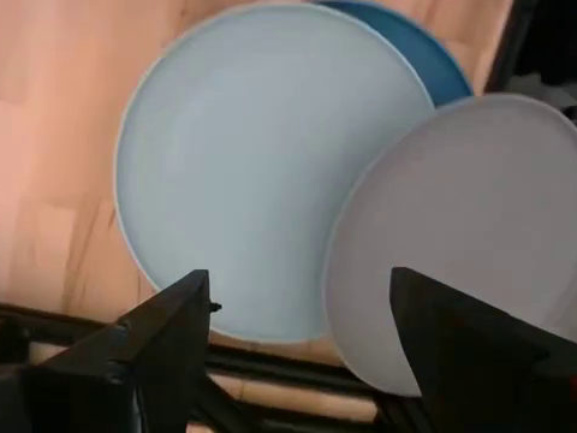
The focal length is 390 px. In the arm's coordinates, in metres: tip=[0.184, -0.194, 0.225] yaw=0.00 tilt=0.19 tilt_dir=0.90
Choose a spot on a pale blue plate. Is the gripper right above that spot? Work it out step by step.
Pale blue plate: at (262, 170)
Where the gripper would land: (246, 189)
Offset right in the picture: about 0.013 m
Offset up in the picture: about 0.016 m
Picture right, in the arm's axes = (cos(yaw), sin(yaw)) = (cos(0.00), sin(0.00)) = (1.000, 0.000)
Picture up, in the arm's axes = (-sin(yaw), cos(yaw)) = (0.000, 1.000)
Move = offset right * picture right + offset up * picture up = 0.013 * (1.000, 0.000) + 0.016 * (0.000, 1.000) = (0.013, 0.016) m
New position = tip + move = (0.184, -0.194) + (0.013, 0.016) = (0.197, -0.178) m
Distance to move = sqrt(0.013^2 + 0.016^2) = 0.021 m
Lined up (within 0.02 m)? 0.021 >= 0.02, so no
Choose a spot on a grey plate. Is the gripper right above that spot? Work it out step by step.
Grey plate: at (471, 229)
Where the gripper would land: (246, 189)
Offset right in the picture: about 0.199 m
Offset up in the picture: about -0.036 m
Picture right, in the arm's axes = (cos(yaw), sin(yaw)) = (cos(0.00), sin(0.00)) = (1.000, 0.000)
Picture up, in the arm's axes = (-sin(yaw), cos(yaw)) = (0.000, 1.000)
Move = offset right * picture right + offset up * picture up = 0.199 * (1.000, 0.000) + (-0.036) * (0.000, 1.000) = (0.199, -0.036) m
New position = tip + move = (0.184, -0.194) + (0.199, -0.036) = (0.383, -0.230) m
Distance to move = sqrt(0.199^2 + (-0.036)^2) = 0.202 m
Lined up (within 0.02 m)? 0.202 >= 0.02, so no
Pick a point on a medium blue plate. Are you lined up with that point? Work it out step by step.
Medium blue plate: at (424, 47)
Where the gripper would land: (246, 189)
Offset right in the picture: about 0.145 m
Offset up in the picture: about 0.115 m
Picture right, in the arm's axes = (cos(yaw), sin(yaw)) = (cos(0.00), sin(0.00)) = (1.000, 0.000)
Picture up, in the arm's axes = (-sin(yaw), cos(yaw)) = (0.000, 1.000)
Move = offset right * picture right + offset up * picture up = 0.145 * (1.000, 0.000) + 0.115 * (0.000, 1.000) = (0.145, 0.115) m
New position = tip + move = (0.184, -0.194) + (0.145, 0.115) = (0.329, -0.079) m
Distance to move = sqrt(0.145^2 + 0.115^2) = 0.185 m
Lined up (within 0.02 m)? 0.185 >= 0.02, so no
